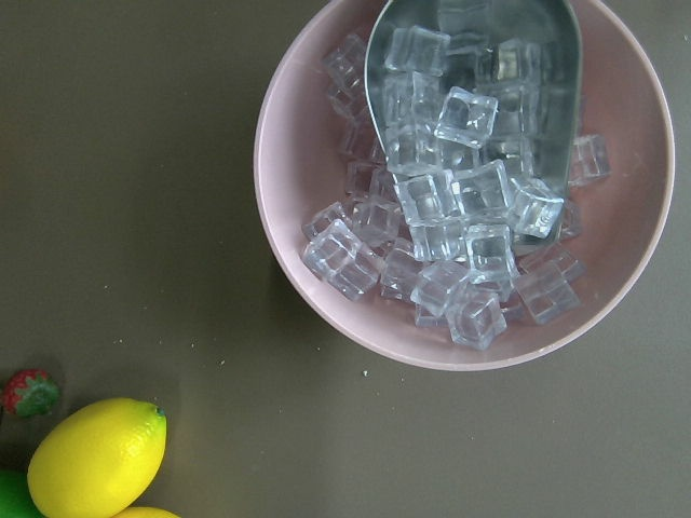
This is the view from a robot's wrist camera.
the spot at pixel 183,237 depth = 34.6 cm
the spot at pixel 61,350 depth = 35.1 cm
the spot at pixel 217,284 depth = 34.4 cm
the spot at pixel 245,490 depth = 34.4 cm
the spot at pixel 636,460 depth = 32.9 cm
